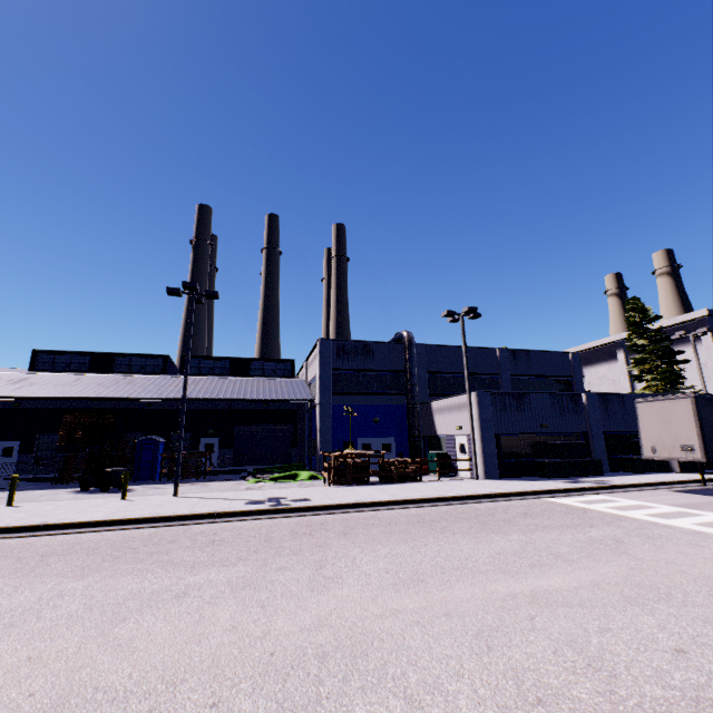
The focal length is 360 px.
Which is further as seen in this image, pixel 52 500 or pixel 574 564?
pixel 52 500

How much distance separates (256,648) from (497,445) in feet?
61.8

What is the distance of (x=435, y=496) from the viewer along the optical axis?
47.7ft

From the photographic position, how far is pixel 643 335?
3091 centimetres

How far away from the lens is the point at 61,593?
649cm

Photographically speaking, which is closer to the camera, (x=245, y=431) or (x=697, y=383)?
(x=245, y=431)

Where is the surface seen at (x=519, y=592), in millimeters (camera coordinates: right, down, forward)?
(2815, 4064, 6148)

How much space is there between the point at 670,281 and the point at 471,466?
49855 millimetres

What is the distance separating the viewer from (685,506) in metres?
13.0

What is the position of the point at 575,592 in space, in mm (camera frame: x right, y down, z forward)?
(3747, 4033, 6102)

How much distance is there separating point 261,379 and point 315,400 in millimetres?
6715

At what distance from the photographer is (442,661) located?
4.29 m

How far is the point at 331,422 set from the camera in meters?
26.3

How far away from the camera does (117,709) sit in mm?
3627

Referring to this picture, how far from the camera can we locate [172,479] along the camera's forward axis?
25000 mm

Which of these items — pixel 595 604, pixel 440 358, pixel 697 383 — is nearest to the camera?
pixel 595 604

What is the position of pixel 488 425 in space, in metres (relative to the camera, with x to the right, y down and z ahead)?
(7.67, 3.98, 20.70)

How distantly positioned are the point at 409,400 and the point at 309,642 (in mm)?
23202

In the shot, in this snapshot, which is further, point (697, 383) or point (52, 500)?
point (697, 383)

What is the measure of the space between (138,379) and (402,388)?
21673 mm

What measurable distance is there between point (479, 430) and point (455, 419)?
3029 millimetres

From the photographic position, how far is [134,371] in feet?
109

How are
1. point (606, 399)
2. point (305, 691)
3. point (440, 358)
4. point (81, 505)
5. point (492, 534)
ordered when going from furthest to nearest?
1. point (440, 358)
2. point (606, 399)
3. point (81, 505)
4. point (492, 534)
5. point (305, 691)
